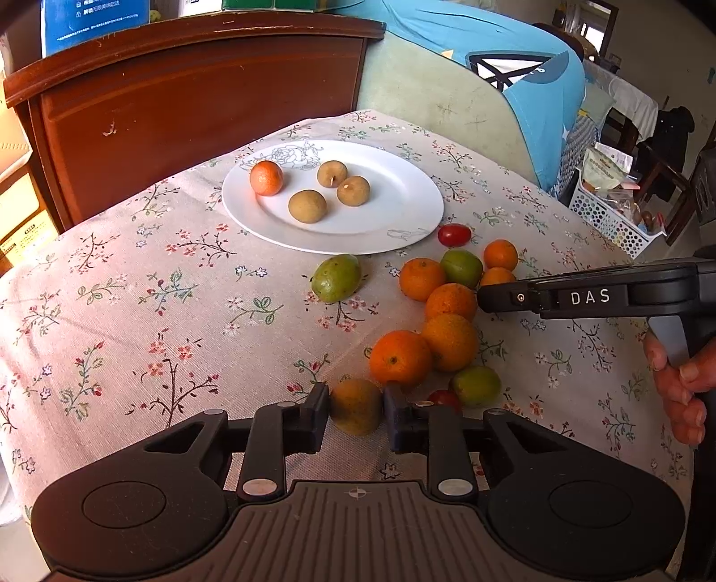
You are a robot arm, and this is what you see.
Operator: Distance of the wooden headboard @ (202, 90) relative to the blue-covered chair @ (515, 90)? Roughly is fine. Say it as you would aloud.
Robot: Three hundred seventy-three millimetres
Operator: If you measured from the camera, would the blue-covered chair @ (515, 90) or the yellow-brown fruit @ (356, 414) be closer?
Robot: The yellow-brown fruit
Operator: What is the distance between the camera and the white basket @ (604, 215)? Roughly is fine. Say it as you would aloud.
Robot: Nine hundred sixty-six millimetres
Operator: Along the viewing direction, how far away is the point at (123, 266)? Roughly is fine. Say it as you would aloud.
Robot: Two hundred nine millimetres
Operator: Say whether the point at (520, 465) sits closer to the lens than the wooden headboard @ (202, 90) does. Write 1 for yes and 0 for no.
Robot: 1
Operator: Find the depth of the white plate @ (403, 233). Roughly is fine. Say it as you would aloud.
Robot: Two hundred fifty-eight millimetres
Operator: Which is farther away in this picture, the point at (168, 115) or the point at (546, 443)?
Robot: The point at (168, 115)
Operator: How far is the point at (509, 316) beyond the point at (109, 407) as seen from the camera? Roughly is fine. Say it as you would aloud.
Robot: Ninety-six millimetres
